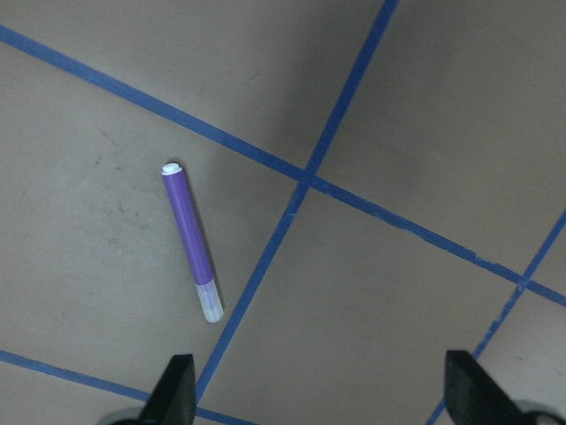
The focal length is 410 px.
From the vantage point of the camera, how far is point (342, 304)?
0.368m

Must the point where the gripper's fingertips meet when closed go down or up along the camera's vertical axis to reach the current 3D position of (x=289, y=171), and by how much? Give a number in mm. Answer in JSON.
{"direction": "up", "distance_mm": 91}

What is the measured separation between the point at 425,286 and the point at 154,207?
24.8 cm

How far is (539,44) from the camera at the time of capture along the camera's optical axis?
324 millimetres

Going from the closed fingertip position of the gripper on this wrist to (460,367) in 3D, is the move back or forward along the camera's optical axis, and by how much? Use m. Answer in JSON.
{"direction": "back", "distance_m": 0.028}

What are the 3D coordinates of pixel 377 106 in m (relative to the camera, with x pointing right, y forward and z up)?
(0.071, 0.318, 0.083)

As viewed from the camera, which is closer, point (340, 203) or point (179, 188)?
point (179, 188)

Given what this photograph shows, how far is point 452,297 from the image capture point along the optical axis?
38.5cm

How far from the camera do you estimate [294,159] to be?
1.053ft

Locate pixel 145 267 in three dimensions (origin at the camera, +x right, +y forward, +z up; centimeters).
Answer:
(-11.2, 32.9, -4.3)

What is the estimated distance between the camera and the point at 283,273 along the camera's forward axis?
0.349m

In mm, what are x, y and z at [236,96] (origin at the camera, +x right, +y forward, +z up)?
(-36, 300, 86)

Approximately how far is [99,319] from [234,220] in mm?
138

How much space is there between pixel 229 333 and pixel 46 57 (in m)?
0.251

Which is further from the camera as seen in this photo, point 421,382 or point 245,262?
point 421,382

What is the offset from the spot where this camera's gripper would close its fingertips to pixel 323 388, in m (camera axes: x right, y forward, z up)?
(0.024, 0.233, -0.109)

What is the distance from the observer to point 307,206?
33.4 centimetres

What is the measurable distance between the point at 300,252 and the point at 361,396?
0.169m

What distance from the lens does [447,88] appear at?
32.3 cm

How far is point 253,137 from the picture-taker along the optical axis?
1.020 feet

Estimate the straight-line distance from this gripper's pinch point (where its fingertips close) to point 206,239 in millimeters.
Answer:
190

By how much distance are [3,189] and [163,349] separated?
176 millimetres

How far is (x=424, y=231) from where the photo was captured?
0.358m

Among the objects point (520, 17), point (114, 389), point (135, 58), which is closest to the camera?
point (135, 58)

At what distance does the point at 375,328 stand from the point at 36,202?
0.301m

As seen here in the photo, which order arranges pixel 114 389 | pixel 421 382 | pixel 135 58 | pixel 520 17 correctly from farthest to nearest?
1. pixel 421 382
2. pixel 114 389
3. pixel 520 17
4. pixel 135 58
